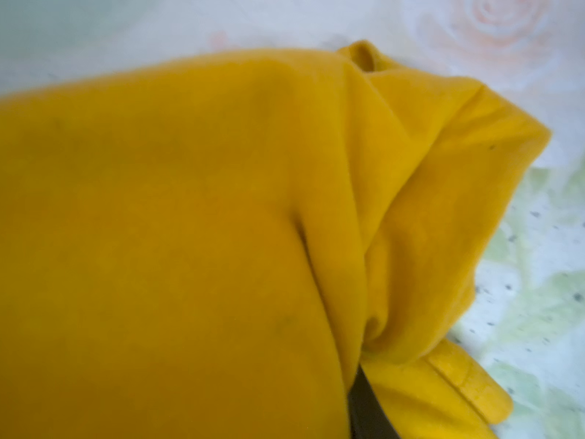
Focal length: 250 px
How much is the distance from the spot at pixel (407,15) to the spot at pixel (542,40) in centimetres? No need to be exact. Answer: Looks like 7 centimetres.
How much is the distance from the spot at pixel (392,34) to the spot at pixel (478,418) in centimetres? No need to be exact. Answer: Looks like 16 centimetres.
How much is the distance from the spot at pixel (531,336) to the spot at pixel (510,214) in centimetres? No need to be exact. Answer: Looks like 6 centimetres.
